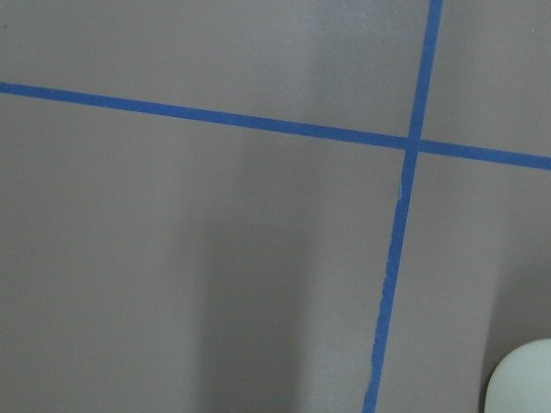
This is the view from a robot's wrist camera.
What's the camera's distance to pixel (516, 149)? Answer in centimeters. Approximately 31.7 cm.
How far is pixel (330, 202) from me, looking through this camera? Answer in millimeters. About 333 mm from the camera.
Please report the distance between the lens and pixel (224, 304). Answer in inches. Looks like 13.5 in.
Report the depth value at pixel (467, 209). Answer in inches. 12.6 in, roughly.
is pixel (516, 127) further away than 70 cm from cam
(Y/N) N
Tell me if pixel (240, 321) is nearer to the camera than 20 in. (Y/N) Y
